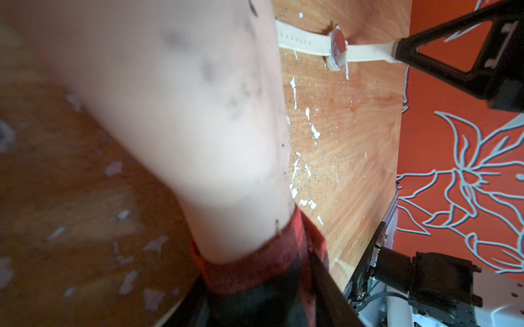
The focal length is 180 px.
Query: Measured only along the gripper's pointing direction, how far away from the fingertips is the watch? Measure in inches. No need to be exact. Write numbers in words.
Result: five inches
Query: distance left right from fingers to the watch? Measure in inches. No need to be exact. Write numbers in words.
Result: right two inches
